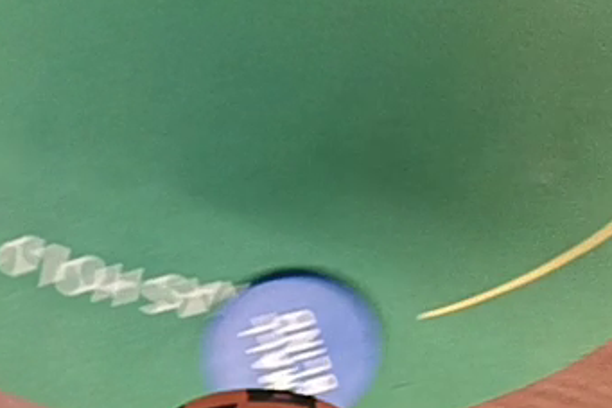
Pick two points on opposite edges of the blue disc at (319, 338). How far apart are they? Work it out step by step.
True size ≈ 4.8 cm
Endpoints: (212, 323), (381, 348)
Apparent size = √((381 - 212)² + (348 - 323)²) = 171 px
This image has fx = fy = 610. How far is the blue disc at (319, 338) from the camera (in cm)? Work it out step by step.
Depth = focal length × true size / apparent size = 610 × 4.8 / 171 = 17.1 cm
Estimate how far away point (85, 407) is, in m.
0.174
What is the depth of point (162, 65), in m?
0.154
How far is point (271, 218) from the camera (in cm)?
16.1
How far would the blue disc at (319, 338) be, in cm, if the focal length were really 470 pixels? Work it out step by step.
Depth = focal length × true size / apparent size = 470 × 4.8 / 171 = 13.2 cm
